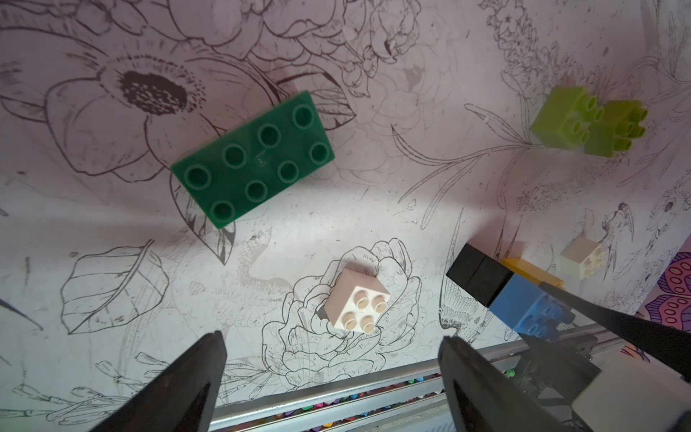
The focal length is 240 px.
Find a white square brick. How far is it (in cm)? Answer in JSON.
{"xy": [356, 305], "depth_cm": 15.2}
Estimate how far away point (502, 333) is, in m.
0.291
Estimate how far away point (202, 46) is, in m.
0.100
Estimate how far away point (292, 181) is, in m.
0.108
